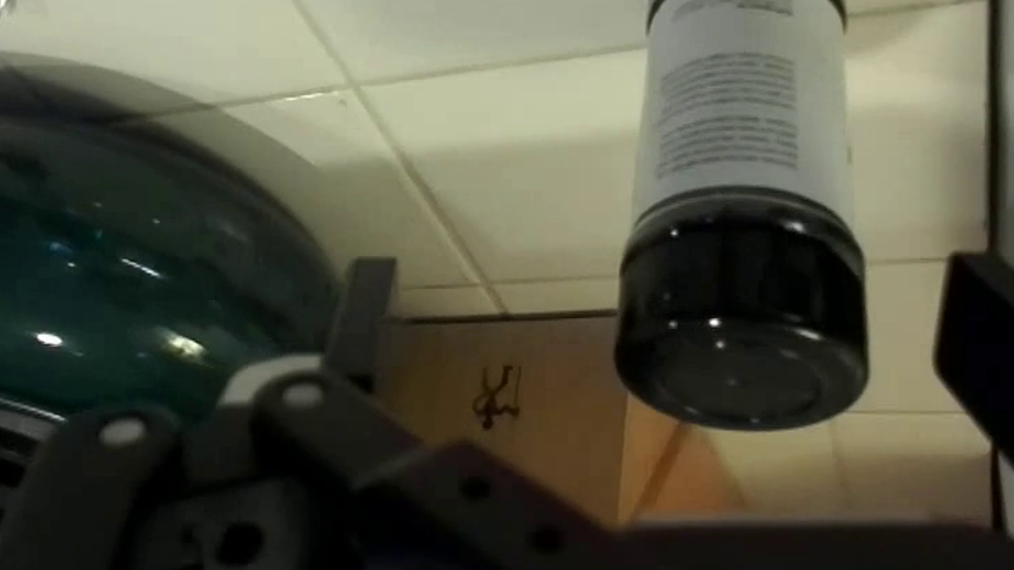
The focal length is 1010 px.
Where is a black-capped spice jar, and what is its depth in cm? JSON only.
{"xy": [739, 347], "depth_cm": 17.1}
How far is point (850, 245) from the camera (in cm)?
18.1
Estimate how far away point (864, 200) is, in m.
0.303
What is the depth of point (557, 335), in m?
0.385
